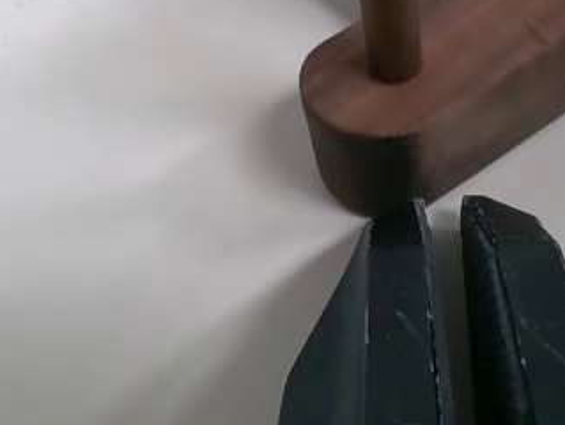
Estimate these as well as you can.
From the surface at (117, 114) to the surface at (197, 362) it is 5.2 centimetres.
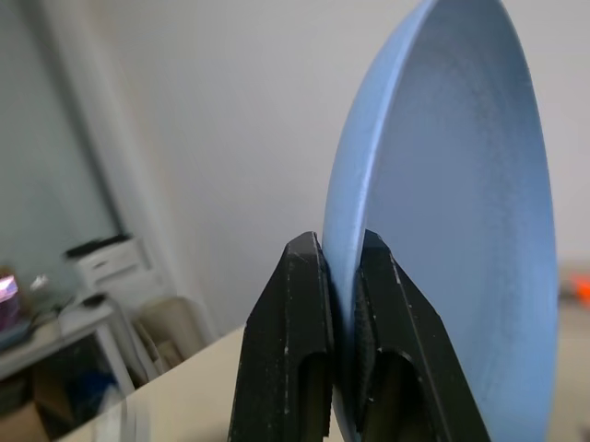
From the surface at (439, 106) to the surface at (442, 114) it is 0.5 centimetres.
